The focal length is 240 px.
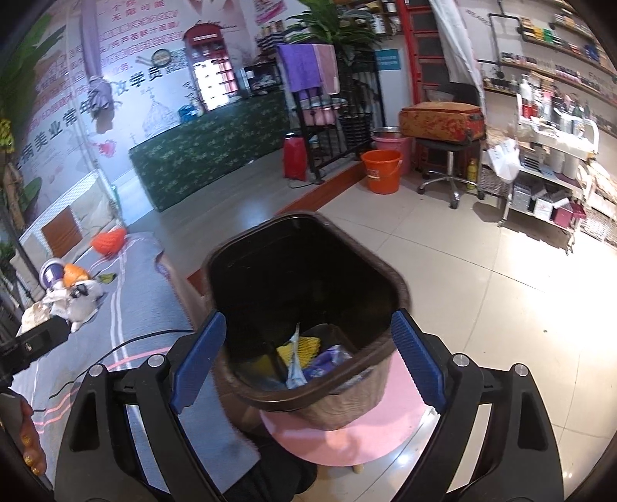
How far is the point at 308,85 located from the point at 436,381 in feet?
5.11

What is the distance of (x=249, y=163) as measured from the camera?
2459 mm

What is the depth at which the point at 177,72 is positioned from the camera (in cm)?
182.0

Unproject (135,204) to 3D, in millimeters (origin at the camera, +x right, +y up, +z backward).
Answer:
(-1943, 515, -2120)

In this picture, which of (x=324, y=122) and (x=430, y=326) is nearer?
(x=430, y=326)

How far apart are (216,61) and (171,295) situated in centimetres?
304.6

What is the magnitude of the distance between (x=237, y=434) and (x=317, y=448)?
0.741 ft

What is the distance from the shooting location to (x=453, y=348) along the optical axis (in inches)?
25.90

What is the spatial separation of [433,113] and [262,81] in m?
2.19

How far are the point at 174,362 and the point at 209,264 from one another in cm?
29.6

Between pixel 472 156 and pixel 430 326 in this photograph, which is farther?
pixel 472 156

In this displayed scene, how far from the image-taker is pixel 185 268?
3.874 ft

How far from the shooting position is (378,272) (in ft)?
0.83

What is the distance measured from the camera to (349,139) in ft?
5.88

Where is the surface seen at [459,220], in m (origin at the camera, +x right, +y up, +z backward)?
(0.867, 0.174, -1.160)

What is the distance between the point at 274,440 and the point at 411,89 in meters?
2.09

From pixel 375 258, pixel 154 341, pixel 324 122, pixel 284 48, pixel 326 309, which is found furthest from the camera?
pixel 324 122

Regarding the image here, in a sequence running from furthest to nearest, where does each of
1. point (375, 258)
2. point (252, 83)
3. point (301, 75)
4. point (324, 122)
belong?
point (252, 83)
point (324, 122)
point (301, 75)
point (375, 258)

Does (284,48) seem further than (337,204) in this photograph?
No

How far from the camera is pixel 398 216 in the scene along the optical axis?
1.32 meters

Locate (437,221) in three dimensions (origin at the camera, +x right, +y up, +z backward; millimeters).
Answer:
(728, 165, -1200)

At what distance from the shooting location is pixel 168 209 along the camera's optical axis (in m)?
2.03

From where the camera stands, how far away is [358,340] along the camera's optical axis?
1.464 ft
